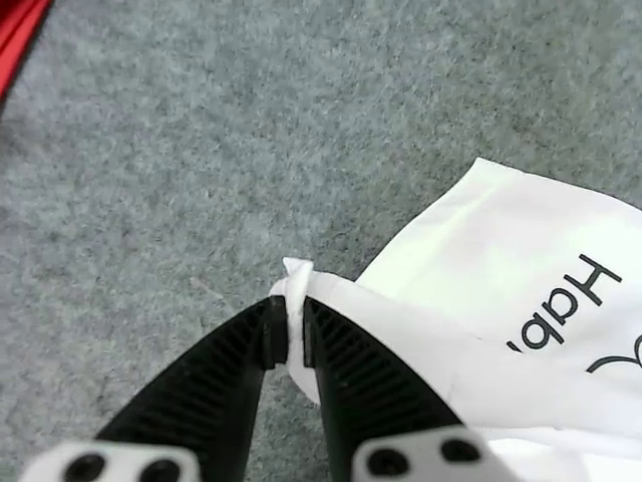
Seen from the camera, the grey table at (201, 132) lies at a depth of 17.2 cm.
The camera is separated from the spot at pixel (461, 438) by 7.7 cm.
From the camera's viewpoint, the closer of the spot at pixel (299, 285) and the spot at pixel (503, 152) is the spot at pixel (299, 285).
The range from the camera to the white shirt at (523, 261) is 18.4 cm.
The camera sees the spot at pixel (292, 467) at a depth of 20.1 cm.
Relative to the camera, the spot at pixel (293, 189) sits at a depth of 18.0 cm.
